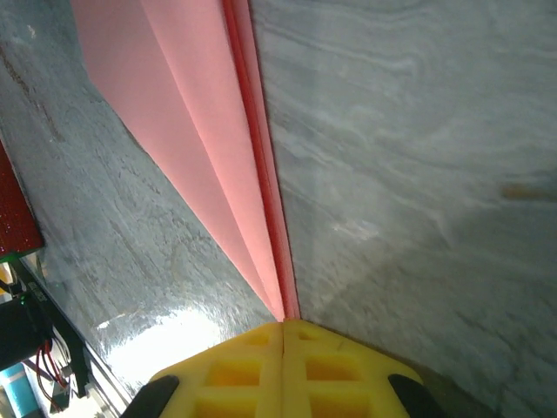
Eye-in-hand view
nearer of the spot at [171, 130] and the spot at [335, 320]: spot at [335, 320]
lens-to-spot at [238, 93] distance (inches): 3.5
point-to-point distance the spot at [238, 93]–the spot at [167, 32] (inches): 1.5
